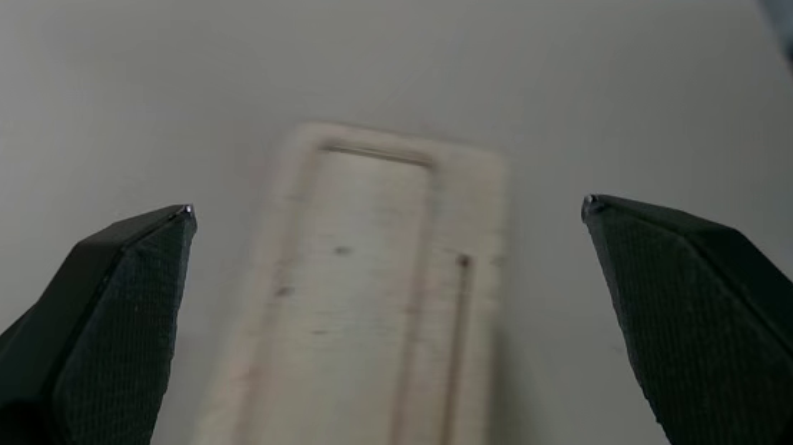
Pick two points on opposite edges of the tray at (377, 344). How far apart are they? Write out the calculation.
True size ≈ 6.1 cm
Edge pixels: (232, 325), (494, 360)
Apparent size = √((494 − 232)² + (360 − 325)²) = 264 px
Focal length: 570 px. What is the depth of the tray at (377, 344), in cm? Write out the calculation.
Depth = focal length × true size ÷ apparent size = 570 × 6.1 ÷ 264 = 13.2 cm
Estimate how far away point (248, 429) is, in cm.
12.2
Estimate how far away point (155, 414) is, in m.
0.080
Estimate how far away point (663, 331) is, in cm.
7.8
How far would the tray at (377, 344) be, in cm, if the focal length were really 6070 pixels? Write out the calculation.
Depth = focal length × true size ÷ apparent size = 6070 × 6.1 ÷ 264 = 140.3 cm
